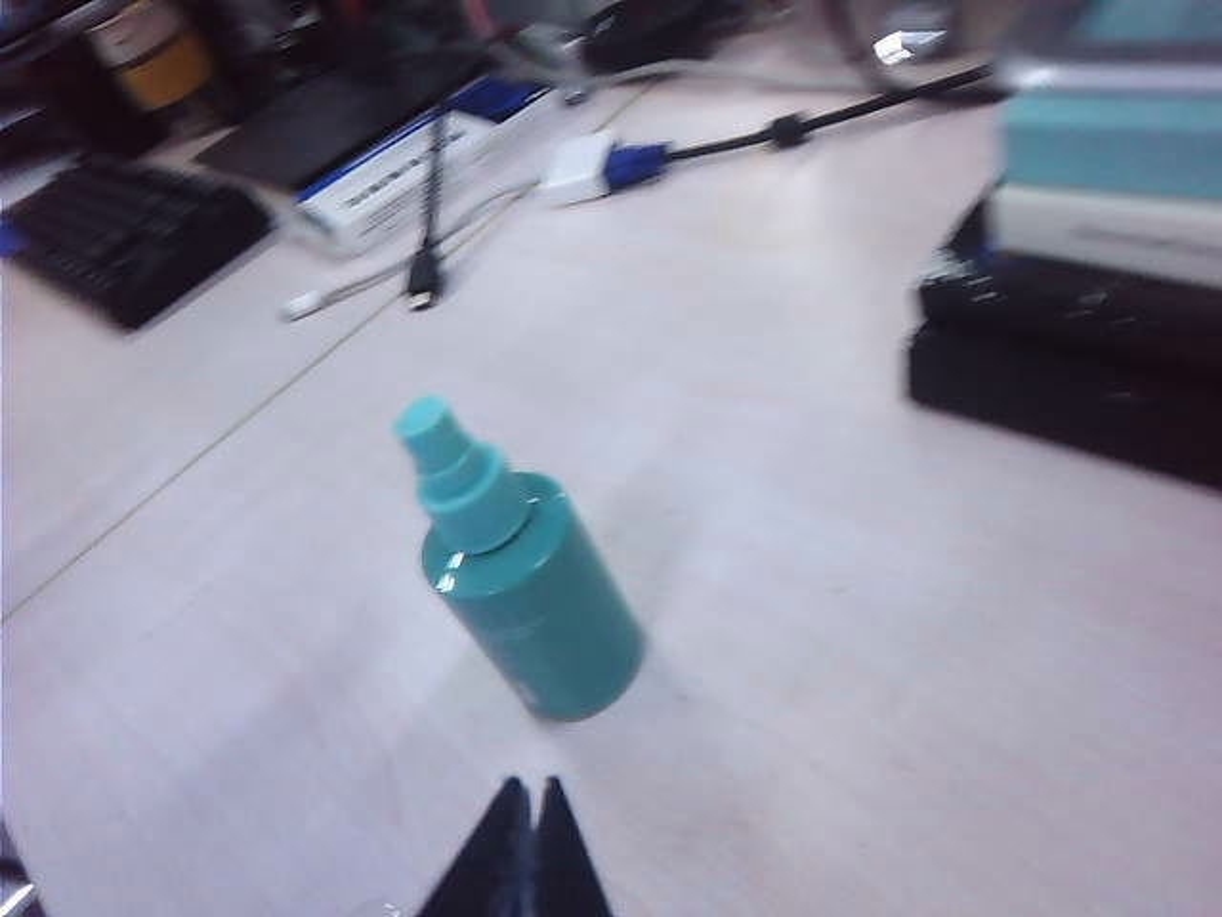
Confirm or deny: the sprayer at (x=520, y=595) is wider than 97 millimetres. no
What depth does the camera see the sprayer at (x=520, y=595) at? Estimated at 0.239 metres.
